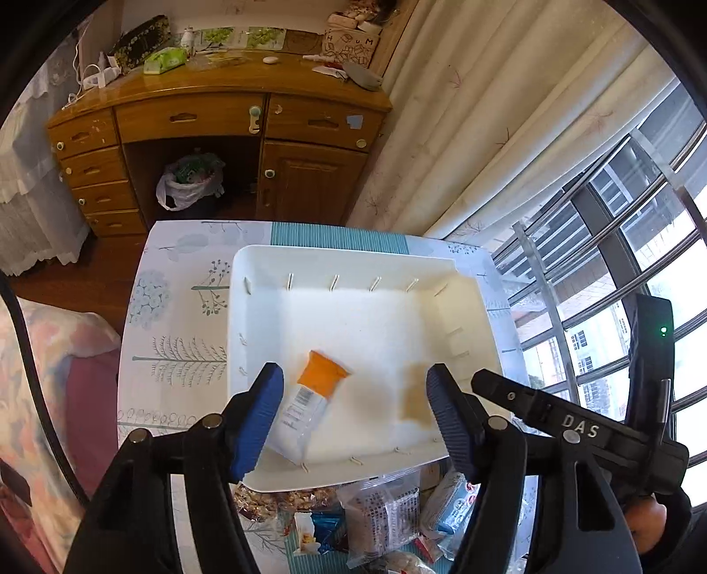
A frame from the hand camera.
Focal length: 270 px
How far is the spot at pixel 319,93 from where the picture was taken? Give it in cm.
56.8 centimeters from the camera.

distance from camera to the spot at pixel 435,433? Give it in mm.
It's roughly 331 millimeters from the lens.

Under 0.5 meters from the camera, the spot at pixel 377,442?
yes

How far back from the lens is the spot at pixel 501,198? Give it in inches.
It's roughly 14.6 inches from the lens.

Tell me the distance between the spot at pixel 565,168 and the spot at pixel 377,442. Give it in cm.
approx 45.9 centimeters

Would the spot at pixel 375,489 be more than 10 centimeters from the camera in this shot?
yes

